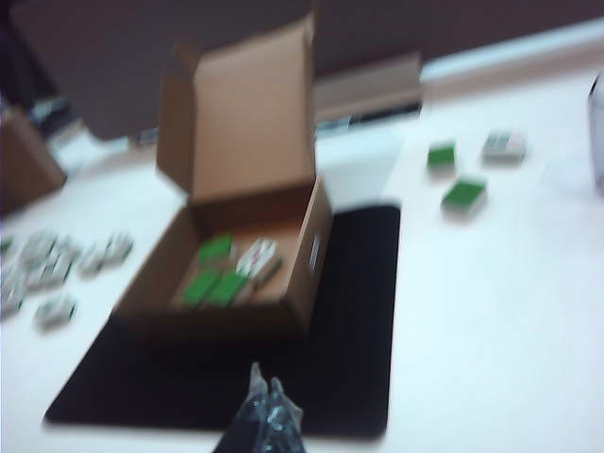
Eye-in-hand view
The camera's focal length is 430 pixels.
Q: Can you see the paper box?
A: yes
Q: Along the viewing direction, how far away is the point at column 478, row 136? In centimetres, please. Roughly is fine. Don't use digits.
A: fifty-seven centimetres
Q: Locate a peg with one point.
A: peg not found
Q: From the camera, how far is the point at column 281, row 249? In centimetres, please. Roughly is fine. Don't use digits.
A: fifty-three centimetres
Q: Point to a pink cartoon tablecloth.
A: pink cartoon tablecloth not visible
